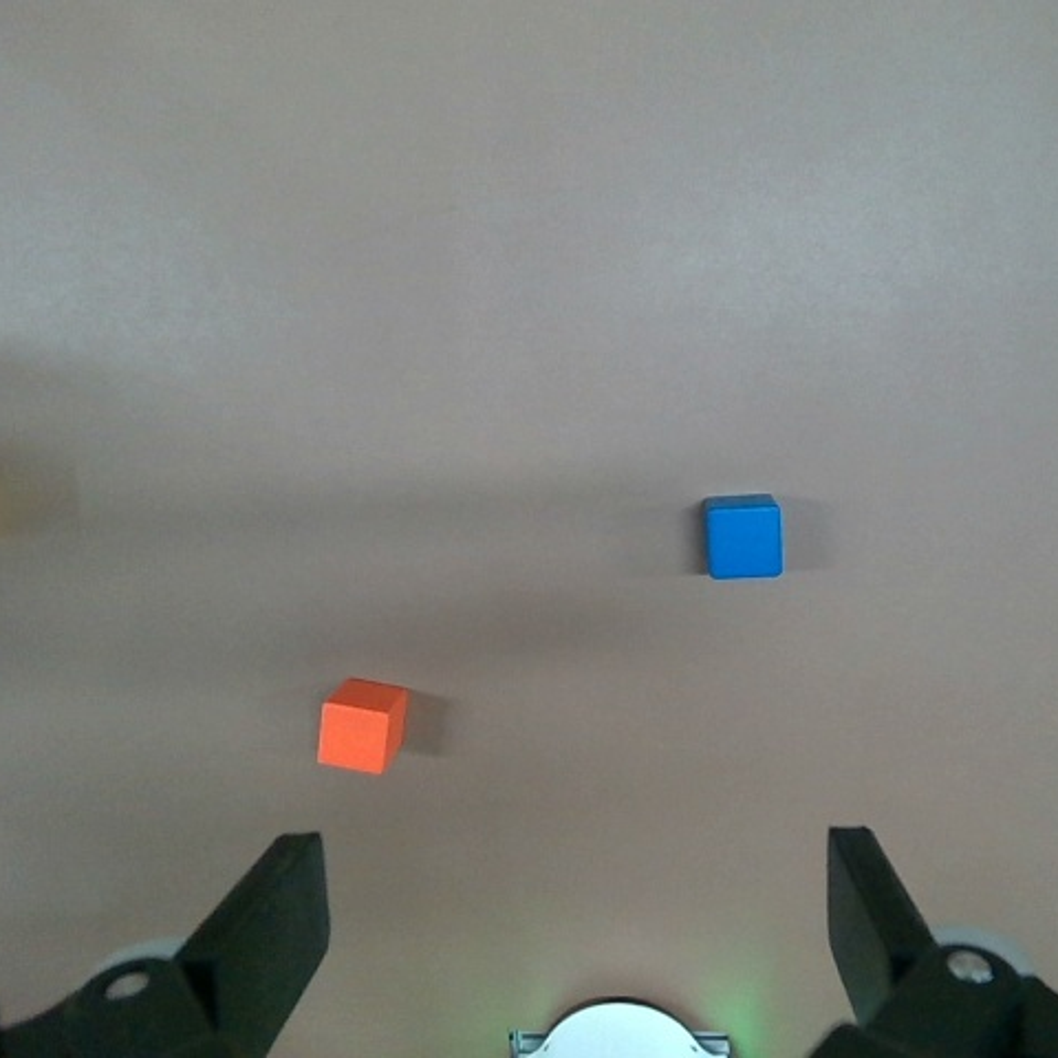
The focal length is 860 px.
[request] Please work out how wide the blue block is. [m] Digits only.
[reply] 0.052
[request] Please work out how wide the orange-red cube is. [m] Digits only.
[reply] 0.057
